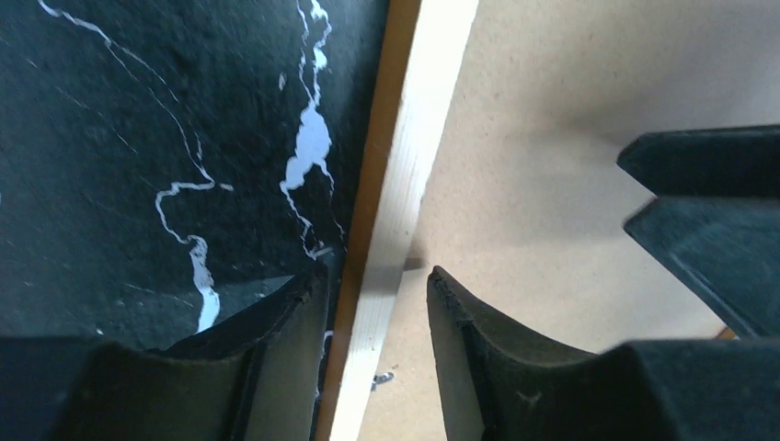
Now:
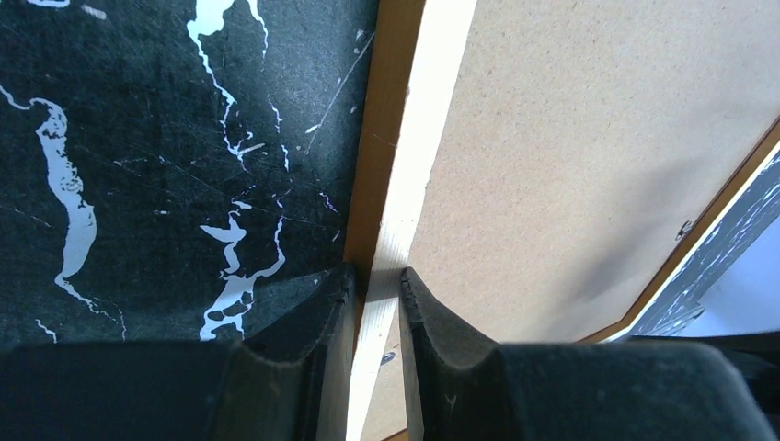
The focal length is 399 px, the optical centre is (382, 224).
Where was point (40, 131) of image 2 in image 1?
[192, 253]
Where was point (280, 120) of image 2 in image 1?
[343, 232]
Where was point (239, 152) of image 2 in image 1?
[314, 255]
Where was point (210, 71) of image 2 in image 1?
[294, 208]
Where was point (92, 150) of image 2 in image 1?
[219, 261]
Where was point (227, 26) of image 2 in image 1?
[306, 181]
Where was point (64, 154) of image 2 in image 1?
[204, 265]
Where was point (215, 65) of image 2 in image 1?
[298, 205]
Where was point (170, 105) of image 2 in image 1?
[268, 231]
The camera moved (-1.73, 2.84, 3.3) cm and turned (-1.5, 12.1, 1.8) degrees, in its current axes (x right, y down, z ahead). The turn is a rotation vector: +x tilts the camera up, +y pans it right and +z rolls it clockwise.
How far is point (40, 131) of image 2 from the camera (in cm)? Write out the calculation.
In image 1: (192, 253)
Lens distortion: small
Corrected for the turn = (192, 253) rotated by (1.5, -12.1, -1.8) degrees = (77, 254)
Disparity in y = 254 − 131 = 123 px
Pixels from centre = 254 − 224 = 30 px
Depth = (focal length × move down − pixels from centre × move ahead) ÷ disparity = (399 × 2.84 − 30 × 3.3) ÷ 123 = (1133.16 − 99) ÷ 123 = 1034.16 ÷ 123 = 8.4 cm
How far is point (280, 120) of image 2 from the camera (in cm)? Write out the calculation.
In image 1: (343, 232)
Lens distortion: small
Corrected for the turn = (343, 232) rotated by (1.5, -12.1, -1.8) degrees = (255, 224)
Disparity in y = 224 − 120 = 104 px
Pixels from centre = 224 − 224 = 0 px
Depth = (focal length × move down − pixels from centre × move ahead) ÷ disparity = (399 × 2.84 − 0 × 3.3) ÷ 104 = (1133.16 − 0) ÷ 104 = 1133.16 ÷ 104 = 10.9 cm
